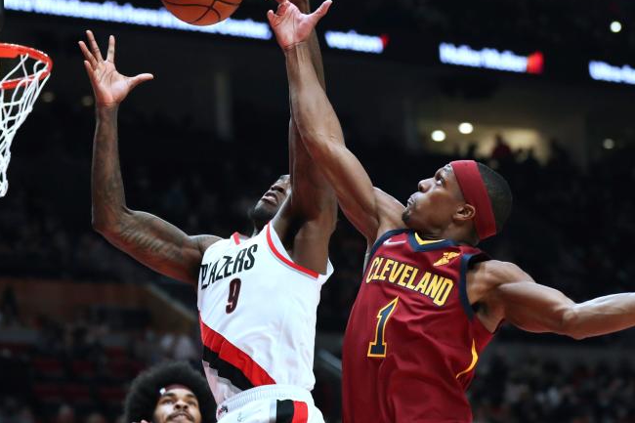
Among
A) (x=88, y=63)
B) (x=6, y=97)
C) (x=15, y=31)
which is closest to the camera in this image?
(x=88, y=63)

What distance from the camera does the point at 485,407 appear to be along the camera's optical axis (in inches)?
1318

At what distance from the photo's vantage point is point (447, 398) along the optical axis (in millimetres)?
8246

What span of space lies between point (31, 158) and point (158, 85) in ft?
24.9

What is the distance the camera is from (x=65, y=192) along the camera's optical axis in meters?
40.0

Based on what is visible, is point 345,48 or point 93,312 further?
point 345,48

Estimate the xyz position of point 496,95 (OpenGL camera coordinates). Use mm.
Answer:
(3608, 2340, -50994)

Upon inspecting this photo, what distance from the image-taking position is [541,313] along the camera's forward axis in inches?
309

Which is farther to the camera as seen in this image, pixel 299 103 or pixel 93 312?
pixel 93 312

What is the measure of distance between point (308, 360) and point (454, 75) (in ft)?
129

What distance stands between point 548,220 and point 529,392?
11.7m

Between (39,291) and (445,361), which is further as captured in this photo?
(39,291)

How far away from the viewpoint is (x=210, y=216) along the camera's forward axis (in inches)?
1542

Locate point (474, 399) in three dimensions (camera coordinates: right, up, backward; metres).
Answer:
(2.07, -2.48, -33.51)

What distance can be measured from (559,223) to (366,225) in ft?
123

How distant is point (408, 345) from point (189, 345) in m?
22.4

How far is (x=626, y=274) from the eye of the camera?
144 feet

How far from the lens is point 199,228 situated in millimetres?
37935

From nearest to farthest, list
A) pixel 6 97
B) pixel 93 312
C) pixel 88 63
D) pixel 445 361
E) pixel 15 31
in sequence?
pixel 445 361, pixel 88 63, pixel 6 97, pixel 93 312, pixel 15 31

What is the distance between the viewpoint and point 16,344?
102 ft

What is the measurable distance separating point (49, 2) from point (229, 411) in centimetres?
2862

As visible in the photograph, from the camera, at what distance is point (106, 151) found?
10269mm

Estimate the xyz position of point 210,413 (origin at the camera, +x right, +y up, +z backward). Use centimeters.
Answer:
(-53, -101, -1263)
